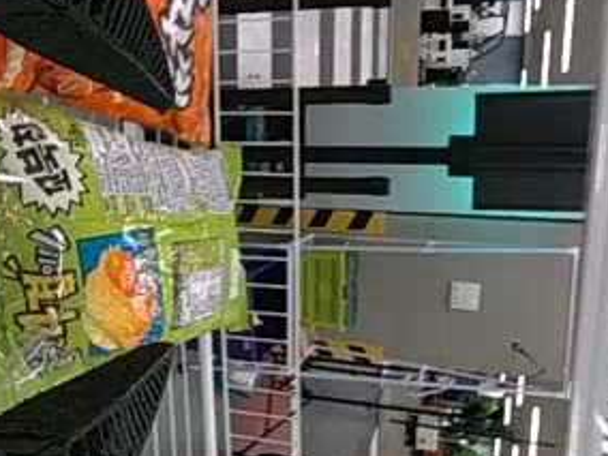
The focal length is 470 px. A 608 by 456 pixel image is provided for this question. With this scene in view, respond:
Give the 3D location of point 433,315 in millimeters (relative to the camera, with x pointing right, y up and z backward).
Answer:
(591, -399, -2055)

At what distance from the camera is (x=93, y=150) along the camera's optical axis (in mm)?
269

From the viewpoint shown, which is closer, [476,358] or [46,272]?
[46,272]

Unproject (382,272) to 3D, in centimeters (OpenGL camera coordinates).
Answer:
(36.9, -21.0, -214.3)

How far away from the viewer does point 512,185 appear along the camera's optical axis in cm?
123.7

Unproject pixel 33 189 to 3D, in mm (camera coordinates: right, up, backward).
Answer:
(-130, 19, -240)

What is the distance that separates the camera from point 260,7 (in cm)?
162.0

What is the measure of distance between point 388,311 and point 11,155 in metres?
2.02

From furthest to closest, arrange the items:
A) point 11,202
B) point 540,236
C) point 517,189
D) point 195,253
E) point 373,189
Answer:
point 540,236, point 373,189, point 517,189, point 195,253, point 11,202

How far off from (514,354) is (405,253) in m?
0.65

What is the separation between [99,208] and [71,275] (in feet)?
0.12

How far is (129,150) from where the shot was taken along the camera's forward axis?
29.3 cm

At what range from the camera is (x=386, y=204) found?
6.957 feet

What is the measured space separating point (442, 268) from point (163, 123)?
1.85m

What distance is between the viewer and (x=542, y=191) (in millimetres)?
1230

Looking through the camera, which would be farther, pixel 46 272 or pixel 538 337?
pixel 538 337

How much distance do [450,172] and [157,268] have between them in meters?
1.07

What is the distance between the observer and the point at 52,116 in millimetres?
259

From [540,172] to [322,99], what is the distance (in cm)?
75.6

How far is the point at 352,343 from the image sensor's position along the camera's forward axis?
2188 millimetres

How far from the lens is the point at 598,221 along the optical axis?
33.8 cm

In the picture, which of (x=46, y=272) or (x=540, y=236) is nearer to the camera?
(x=46, y=272)

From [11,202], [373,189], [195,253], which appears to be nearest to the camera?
[11,202]
